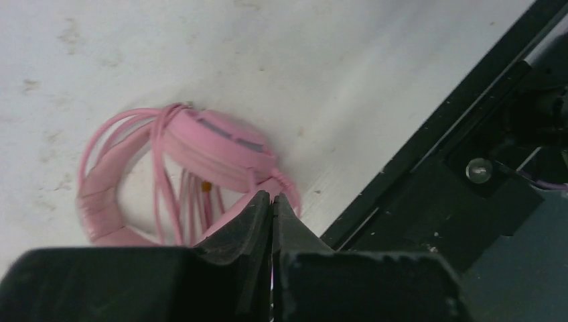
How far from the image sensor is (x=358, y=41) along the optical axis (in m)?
0.32

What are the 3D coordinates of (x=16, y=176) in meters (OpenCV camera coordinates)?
(-0.294, 0.013, 0.317)

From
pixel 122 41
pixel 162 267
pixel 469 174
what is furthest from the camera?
pixel 469 174

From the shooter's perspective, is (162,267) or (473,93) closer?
(162,267)

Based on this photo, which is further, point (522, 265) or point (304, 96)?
point (522, 265)

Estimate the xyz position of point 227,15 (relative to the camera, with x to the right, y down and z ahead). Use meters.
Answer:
(-0.059, -0.159, 0.309)

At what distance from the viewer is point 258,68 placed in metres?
0.32

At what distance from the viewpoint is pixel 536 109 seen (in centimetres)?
28.6

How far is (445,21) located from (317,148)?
199 millimetres

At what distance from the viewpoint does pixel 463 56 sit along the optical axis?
323 millimetres

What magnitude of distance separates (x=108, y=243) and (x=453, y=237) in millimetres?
389

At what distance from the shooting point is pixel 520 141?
0.32 metres

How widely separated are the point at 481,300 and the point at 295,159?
0.935ft

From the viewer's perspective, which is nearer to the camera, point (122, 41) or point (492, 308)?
point (122, 41)

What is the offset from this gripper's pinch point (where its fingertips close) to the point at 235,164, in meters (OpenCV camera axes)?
(-0.032, -0.017, 0.079)

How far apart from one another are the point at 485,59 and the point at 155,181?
15.62 inches

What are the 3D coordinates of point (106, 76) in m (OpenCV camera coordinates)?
(-0.191, -0.095, 0.310)

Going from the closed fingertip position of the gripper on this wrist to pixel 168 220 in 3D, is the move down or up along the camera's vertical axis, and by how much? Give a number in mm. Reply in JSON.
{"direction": "down", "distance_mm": 46}

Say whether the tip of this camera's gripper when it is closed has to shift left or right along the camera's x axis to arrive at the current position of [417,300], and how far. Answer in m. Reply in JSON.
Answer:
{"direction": "right", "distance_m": 0.019}

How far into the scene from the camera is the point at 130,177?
322mm

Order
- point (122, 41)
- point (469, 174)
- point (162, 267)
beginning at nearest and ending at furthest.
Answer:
point (162, 267), point (122, 41), point (469, 174)

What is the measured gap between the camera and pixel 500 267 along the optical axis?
346mm

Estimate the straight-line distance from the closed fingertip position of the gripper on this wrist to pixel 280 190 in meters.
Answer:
0.11

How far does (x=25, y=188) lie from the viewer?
31.8 centimetres

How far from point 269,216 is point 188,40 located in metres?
0.26

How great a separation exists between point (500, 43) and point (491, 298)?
300 millimetres

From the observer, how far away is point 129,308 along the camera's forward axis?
30mm
